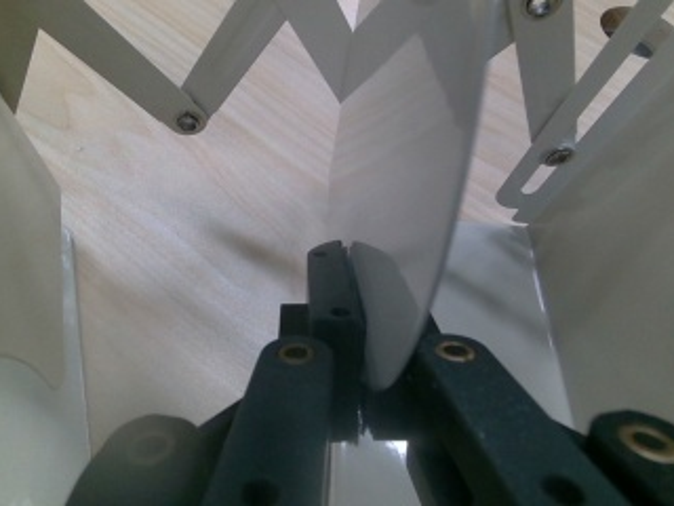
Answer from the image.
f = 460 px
(1) Estimate the camera's range to the surface at 493,454. Tell me briefly.
Solution: I'd estimate 5.3 cm.
(2) What distance separates the surface at 270,281 from the camera? Tell me briefly.
Solution: Roughly 17.7 cm.
(3) What is the distance between the camera and the surface at 142,433? Tell me briefly.
Solution: Somewhere near 5.5 cm.
(4) Range to the surface at 171,275? Tell me briefly.
Solution: I'd estimate 17.3 cm.
(5) From the camera, how far is the surface at 508,66? Tell me briefly.
Solution: I'd estimate 25.9 cm.
(6) Depth estimate for the surface at 171,258, please. Tell me briefly.
Solution: It's about 17.6 cm away.
(7) Give me the depth of the surface at 584,407. Tell me briefly.
Solution: Around 16.7 cm.
